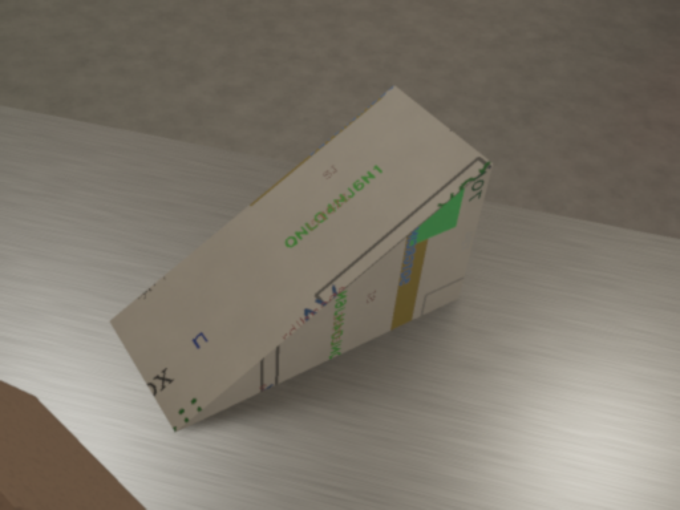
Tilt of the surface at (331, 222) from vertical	62°
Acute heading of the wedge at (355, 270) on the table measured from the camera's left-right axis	34°
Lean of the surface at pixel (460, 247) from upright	0°
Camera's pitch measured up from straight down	47°
